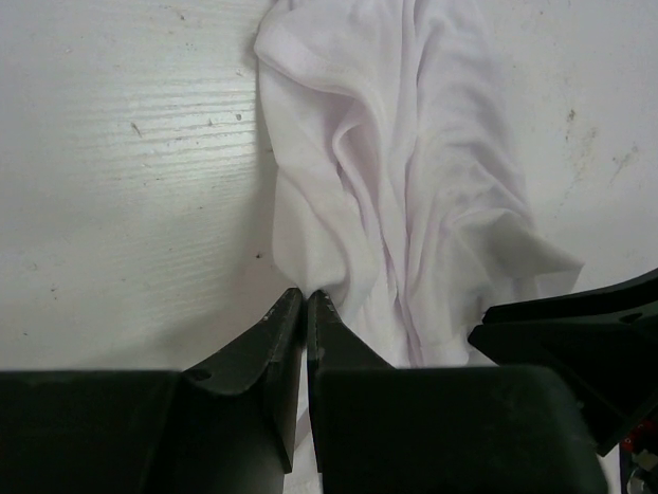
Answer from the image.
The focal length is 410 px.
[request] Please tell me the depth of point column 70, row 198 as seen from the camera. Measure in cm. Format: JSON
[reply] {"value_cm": 15.1}
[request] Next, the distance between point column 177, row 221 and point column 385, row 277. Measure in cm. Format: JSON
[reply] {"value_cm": 10.3}
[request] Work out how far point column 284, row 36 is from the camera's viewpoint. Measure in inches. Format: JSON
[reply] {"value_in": 6.9}
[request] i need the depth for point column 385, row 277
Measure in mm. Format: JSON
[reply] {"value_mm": 209}
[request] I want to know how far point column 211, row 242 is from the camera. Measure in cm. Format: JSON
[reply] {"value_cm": 17.8}
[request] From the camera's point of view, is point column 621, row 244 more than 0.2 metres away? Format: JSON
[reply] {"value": true}
